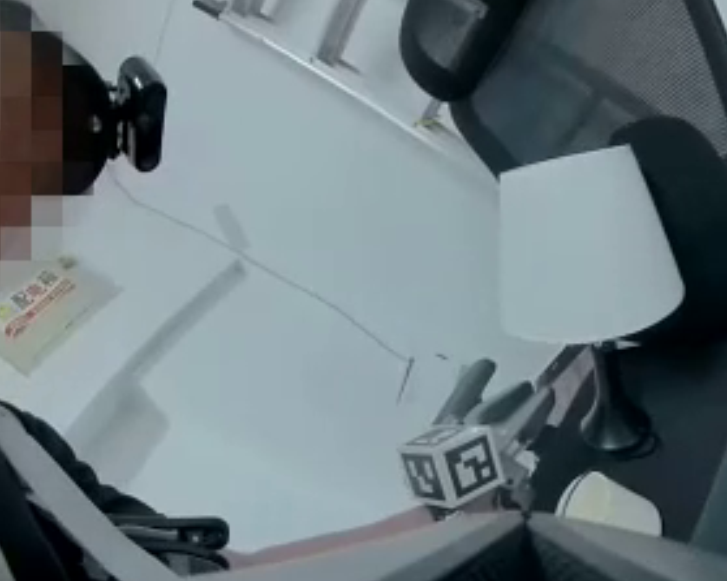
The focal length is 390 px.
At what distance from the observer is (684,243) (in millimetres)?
329

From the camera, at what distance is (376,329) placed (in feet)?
5.267

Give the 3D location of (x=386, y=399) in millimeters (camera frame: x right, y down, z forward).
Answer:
(69, 381, 1384)

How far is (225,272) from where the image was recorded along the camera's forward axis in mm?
1551

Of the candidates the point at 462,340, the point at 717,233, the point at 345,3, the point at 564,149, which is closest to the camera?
the point at 717,233

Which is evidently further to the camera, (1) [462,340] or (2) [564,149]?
(1) [462,340]

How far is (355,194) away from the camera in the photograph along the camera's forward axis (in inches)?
56.36

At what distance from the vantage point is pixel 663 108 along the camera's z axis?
29.2 cm

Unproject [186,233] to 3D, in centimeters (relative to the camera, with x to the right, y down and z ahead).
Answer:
(-69.1, -21.9, 160.8)

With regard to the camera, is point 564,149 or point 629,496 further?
point 564,149

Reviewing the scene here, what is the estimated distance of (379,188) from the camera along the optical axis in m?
1.396

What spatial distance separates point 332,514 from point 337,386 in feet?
1.382

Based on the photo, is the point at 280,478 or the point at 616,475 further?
the point at 280,478

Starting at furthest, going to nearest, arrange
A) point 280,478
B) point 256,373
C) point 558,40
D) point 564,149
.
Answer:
point 256,373
point 280,478
point 564,149
point 558,40

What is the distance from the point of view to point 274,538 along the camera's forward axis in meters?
1.017

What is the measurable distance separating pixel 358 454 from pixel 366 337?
0.453 metres

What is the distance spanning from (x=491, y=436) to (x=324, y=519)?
93.6cm

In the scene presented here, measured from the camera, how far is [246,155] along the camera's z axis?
149.9cm

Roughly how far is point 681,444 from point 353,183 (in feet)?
4.220

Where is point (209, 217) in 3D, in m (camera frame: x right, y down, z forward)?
(-0.615, -0.284, 1.650)

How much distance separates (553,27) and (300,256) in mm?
1308

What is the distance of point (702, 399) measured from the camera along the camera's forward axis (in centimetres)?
32.9

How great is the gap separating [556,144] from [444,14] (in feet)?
0.822
